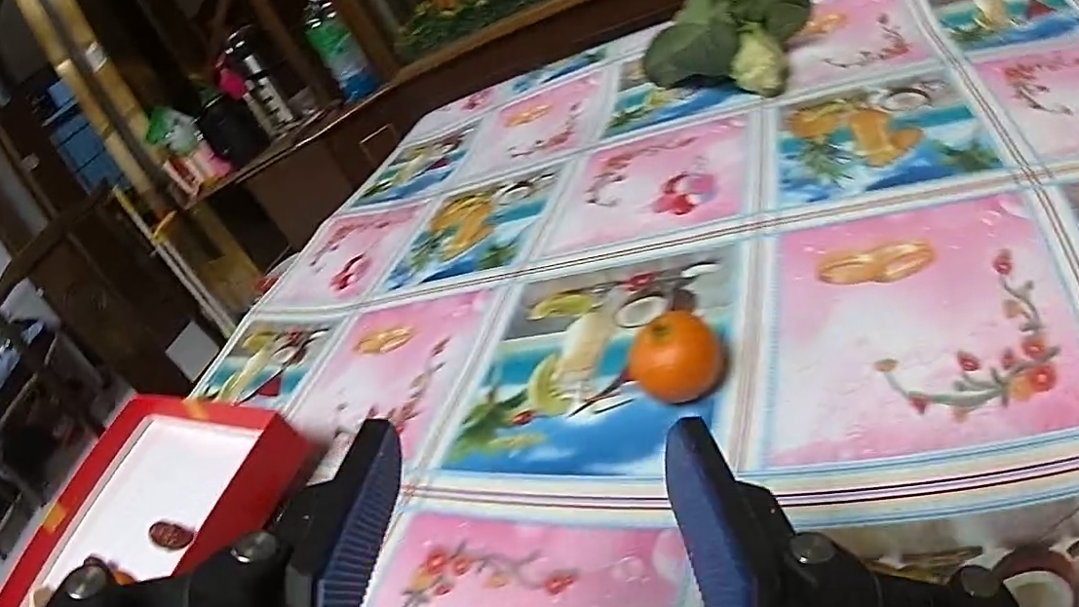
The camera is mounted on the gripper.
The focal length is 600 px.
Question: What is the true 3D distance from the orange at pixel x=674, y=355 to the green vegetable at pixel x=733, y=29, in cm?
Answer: 28.4 cm

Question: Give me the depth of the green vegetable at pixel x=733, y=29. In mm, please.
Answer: 383 mm

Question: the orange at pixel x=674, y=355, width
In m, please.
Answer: 0.034 m

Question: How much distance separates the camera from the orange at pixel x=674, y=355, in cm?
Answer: 21.2 cm

